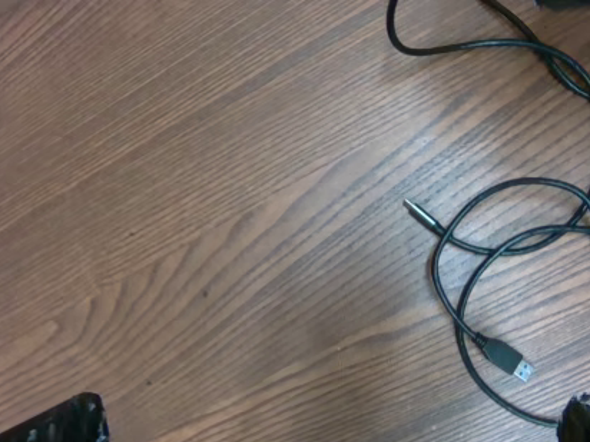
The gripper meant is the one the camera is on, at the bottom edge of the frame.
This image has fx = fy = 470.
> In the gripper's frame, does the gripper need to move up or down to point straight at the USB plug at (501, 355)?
Down.
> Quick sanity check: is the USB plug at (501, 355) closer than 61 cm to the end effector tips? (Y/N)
Y.
